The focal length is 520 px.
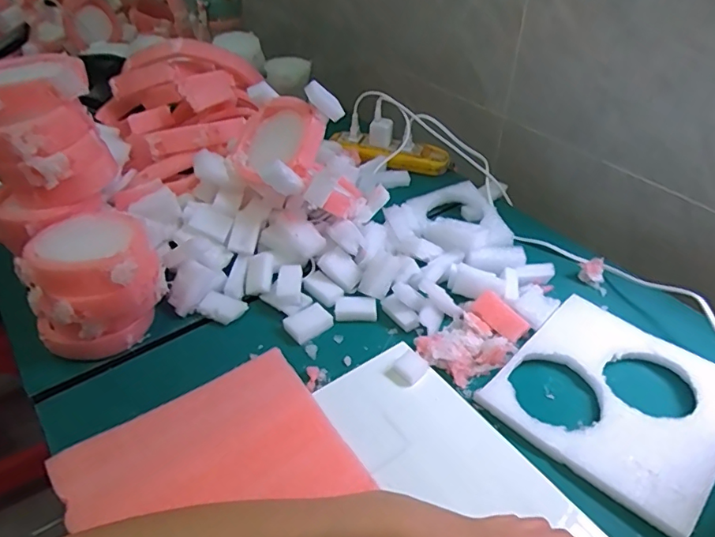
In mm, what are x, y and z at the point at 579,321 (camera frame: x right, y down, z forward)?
(224, 53, 524)

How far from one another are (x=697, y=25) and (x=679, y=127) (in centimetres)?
11.5

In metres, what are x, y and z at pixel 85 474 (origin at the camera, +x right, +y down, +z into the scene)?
(-0.206, 0.156, 0.394)

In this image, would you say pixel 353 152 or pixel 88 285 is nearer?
pixel 88 285

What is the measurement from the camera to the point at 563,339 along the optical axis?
0.505 m

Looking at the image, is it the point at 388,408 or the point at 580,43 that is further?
the point at 580,43

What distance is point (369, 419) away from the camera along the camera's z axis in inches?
17.58

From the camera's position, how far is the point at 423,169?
754mm

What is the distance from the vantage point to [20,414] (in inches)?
56.05

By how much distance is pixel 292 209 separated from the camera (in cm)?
61.4

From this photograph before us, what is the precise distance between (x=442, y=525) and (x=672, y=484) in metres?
0.194

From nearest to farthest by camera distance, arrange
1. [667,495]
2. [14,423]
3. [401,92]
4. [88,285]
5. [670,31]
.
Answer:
[667,495] < [88,285] < [670,31] < [401,92] < [14,423]

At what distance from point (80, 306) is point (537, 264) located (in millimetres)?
460

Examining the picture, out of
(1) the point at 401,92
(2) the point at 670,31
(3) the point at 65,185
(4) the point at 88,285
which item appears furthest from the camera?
(1) the point at 401,92

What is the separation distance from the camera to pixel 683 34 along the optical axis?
59.6 cm

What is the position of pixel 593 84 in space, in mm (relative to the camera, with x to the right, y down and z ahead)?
(322, -250, 709)

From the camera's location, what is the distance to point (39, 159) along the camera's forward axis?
479 mm

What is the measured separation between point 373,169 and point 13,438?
1.377m

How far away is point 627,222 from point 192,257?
1.911 ft

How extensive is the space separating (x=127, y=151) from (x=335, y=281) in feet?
1.094

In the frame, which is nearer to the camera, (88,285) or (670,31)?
(88,285)

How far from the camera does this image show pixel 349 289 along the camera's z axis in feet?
1.856

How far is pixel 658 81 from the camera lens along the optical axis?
0.642m
